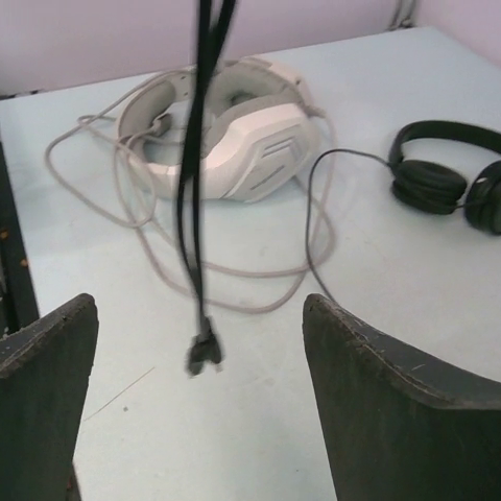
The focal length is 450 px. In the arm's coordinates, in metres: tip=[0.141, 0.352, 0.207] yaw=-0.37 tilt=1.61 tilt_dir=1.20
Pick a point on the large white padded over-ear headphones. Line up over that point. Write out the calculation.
Large white padded over-ear headphones: at (262, 135)
Going straight down, the gripper lands at: (194, 476)
Gap right in the image ~ 0.056 m
Gap up in the image ~ 0.250 m
Image right, in the arm's axes = (cos(yaw), sin(yaw)) = (cos(-0.37), sin(-0.37)) = (0.932, -0.362)
Image up, in the arm's axes = (-sin(yaw), cos(yaw)) = (0.362, 0.932)
Move = gap right * image right + gap up * image up = 0.056 * (0.932, -0.362) + 0.250 * (0.362, 0.932) = (0.143, 0.213) m
Target = tip + move = (0.141, 0.352) + (0.143, 0.213) = (0.284, 0.565) m
Distance to move = sqrt(0.143**2 + 0.213**2) = 0.257 m
Lined up before moving (within 0.02 m)? 0.257 >= 0.02, so no
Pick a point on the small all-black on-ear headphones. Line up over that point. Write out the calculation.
Small all-black on-ear headphones: at (428, 185)
Going straight down, the gripper lands at: (194, 476)
Gap right in the image ~ 0.222 m
Gap up in the image ~ 0.245 m
Image right, in the arm's axes = (cos(yaw), sin(yaw)) = (cos(-0.37), sin(-0.37)) = (0.932, -0.362)
Image up, in the arm's axes = (-sin(yaw), cos(yaw)) = (0.362, 0.932)
Move = gap right * image right + gap up * image up = 0.222 * (0.932, -0.362) + 0.245 * (0.362, 0.932) = (0.296, 0.148) m
Target = tip + move = (0.141, 0.352) + (0.296, 0.148) = (0.437, 0.500) m
Distance to move = sqrt(0.296**2 + 0.148**2) = 0.331 m
Lined up before moving (within 0.02 m)? 0.331 >= 0.02, so no
